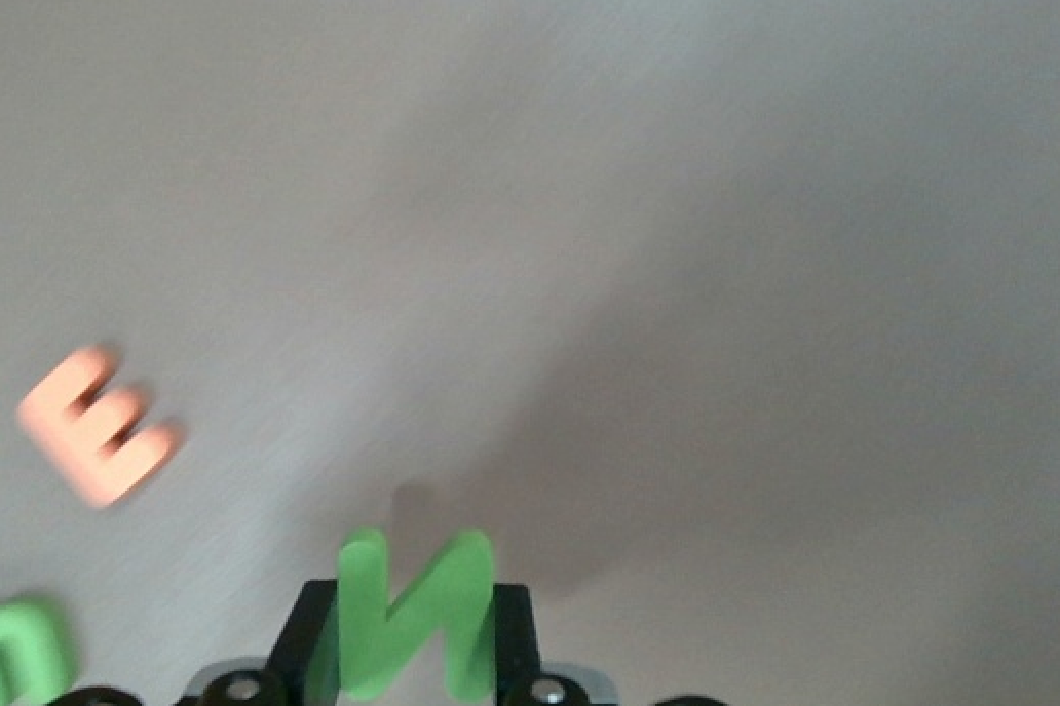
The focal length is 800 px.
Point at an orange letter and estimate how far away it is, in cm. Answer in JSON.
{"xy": [77, 425], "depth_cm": 17.9}
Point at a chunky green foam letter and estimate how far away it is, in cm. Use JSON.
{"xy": [9, 651], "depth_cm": 18.7}
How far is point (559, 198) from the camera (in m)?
0.181
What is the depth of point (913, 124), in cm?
17.7
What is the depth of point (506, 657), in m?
0.130
